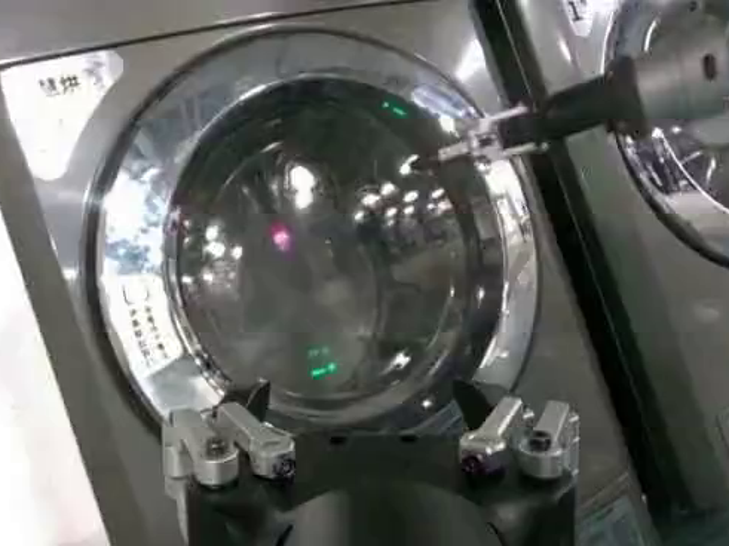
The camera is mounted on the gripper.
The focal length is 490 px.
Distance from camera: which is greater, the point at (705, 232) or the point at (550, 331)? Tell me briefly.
Looks like the point at (705, 232).
